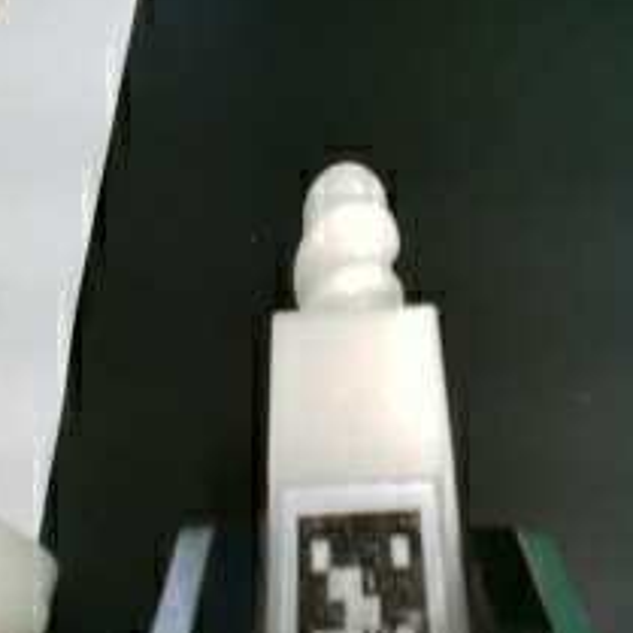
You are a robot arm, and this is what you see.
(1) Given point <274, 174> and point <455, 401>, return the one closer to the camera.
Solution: Point <455, 401>, it seems.
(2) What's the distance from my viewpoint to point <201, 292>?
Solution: Roughly 12.7cm from the viewpoint.
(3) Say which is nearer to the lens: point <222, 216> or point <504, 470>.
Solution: Point <504, 470> is closer to the camera.
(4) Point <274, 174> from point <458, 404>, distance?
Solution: Looks like 6.3cm.
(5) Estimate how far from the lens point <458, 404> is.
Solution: Roughly 11.6cm.
